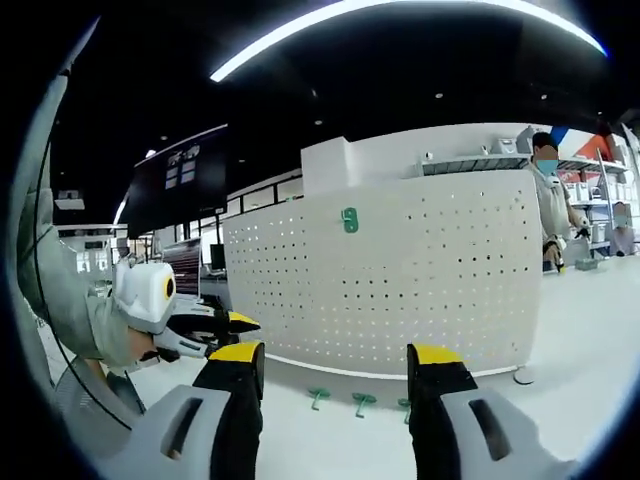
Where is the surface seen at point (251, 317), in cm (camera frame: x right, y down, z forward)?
(-20.6, 18.5, 50.1)

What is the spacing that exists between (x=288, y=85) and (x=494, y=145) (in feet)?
8.52

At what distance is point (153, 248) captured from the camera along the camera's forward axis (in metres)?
3.07

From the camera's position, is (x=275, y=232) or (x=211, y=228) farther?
(x=211, y=228)

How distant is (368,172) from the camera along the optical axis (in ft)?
9.46

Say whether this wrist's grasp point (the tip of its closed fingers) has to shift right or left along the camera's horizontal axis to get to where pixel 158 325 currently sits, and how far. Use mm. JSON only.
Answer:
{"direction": "left", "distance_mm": 190}

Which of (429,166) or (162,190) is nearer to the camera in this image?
(162,190)

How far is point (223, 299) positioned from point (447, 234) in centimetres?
262.4

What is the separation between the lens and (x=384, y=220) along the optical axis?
0.35m

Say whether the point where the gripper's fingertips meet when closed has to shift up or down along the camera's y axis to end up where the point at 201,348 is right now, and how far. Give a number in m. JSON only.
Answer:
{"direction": "down", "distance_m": 0.058}

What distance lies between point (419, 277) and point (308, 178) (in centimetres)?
297.2

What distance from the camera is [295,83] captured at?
1.89m

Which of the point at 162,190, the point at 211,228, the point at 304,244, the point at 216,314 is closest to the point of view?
the point at 216,314

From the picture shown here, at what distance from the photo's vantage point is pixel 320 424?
0.795 ft

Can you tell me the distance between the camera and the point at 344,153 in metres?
2.79

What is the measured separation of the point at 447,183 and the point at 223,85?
260.7 cm

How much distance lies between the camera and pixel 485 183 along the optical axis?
0.875 feet

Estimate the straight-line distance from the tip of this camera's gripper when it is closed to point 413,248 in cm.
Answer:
24.0

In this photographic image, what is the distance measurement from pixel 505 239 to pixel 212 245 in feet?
10.22

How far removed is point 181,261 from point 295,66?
2196 millimetres

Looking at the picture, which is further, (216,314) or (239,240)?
(239,240)

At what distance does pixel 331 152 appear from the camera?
288.2cm

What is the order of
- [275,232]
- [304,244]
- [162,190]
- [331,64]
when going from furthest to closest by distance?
[331,64] > [162,190] > [275,232] > [304,244]

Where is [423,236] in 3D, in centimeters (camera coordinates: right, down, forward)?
(14.9, -1.6, 31.9)

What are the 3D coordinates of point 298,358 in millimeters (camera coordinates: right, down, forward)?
(-76, 263, 443)

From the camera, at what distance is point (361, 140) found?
292.2 cm

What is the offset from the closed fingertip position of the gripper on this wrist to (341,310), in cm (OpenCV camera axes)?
(0.9, 6.6, 26.0)
